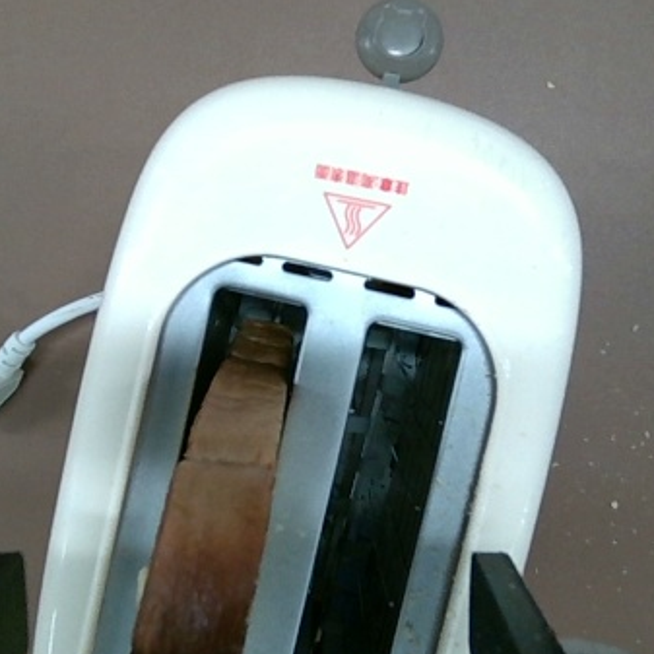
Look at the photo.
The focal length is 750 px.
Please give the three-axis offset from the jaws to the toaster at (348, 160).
right 2.3 cm, up 9.1 cm, forward 3.5 cm
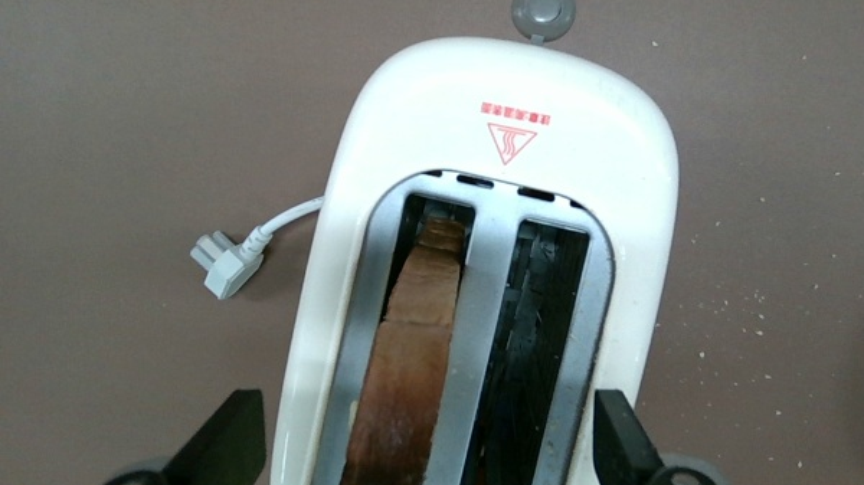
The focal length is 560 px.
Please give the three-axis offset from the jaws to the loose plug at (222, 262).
left 13.8 cm, up 0.3 cm, forward 17.5 cm
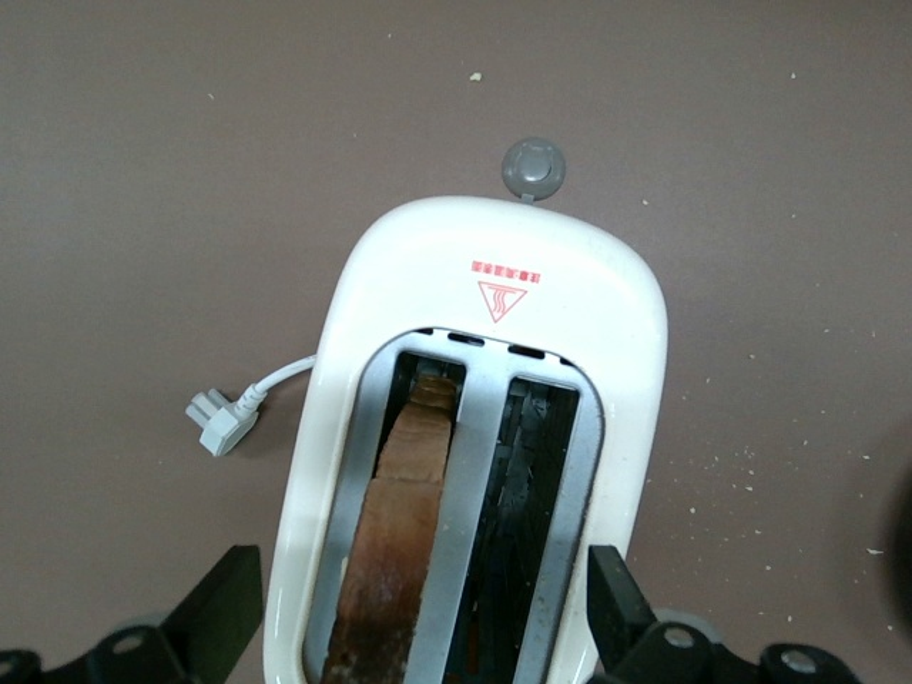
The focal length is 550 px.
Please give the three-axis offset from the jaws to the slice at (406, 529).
left 0.3 cm, up 2.1 cm, back 3.0 cm
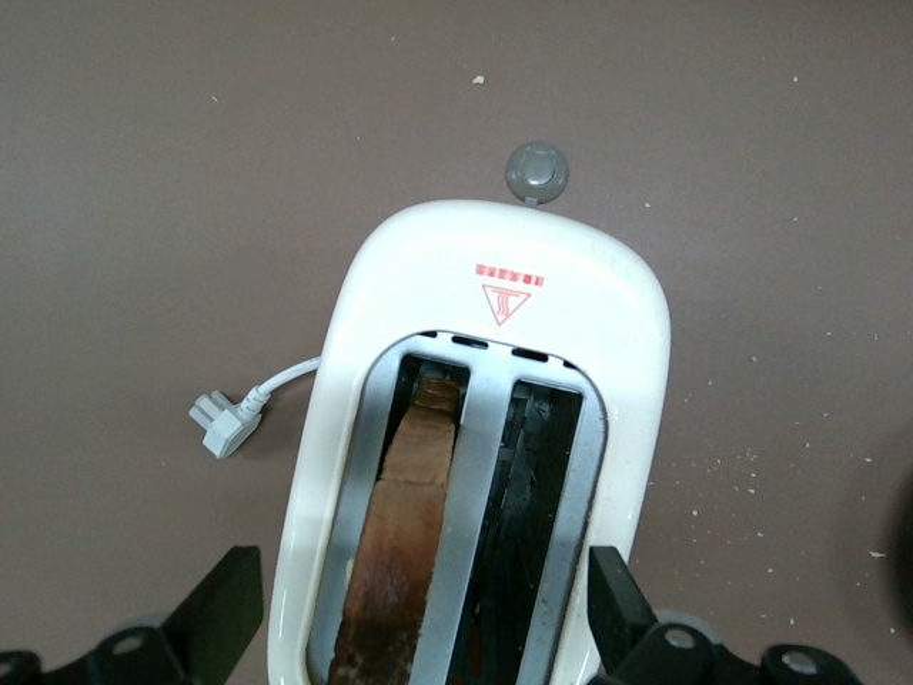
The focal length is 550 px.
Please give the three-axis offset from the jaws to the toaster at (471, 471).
right 1.4 cm, up 1.4 cm, forward 3.8 cm
